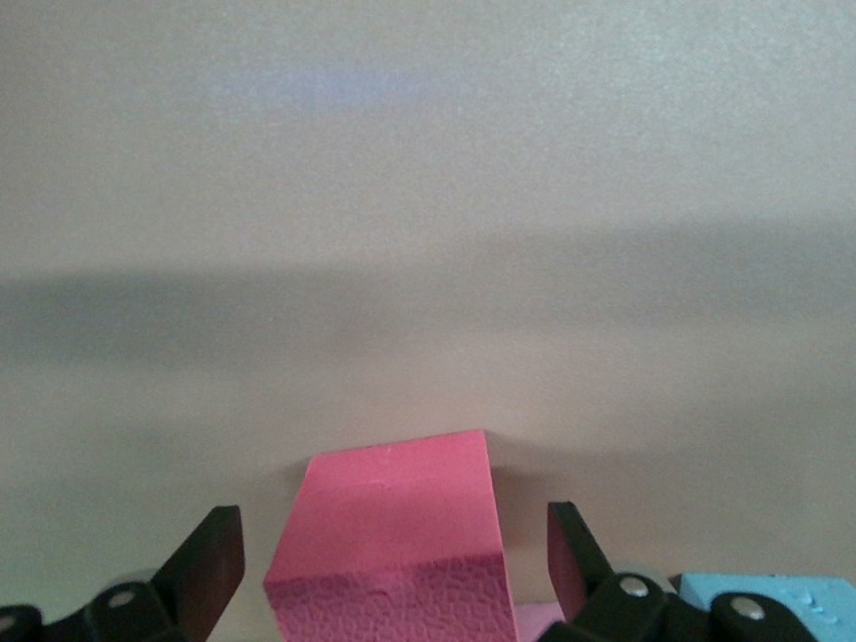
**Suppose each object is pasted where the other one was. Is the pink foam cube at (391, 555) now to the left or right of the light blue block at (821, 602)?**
right

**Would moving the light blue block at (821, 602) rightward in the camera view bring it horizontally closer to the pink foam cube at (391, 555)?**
no

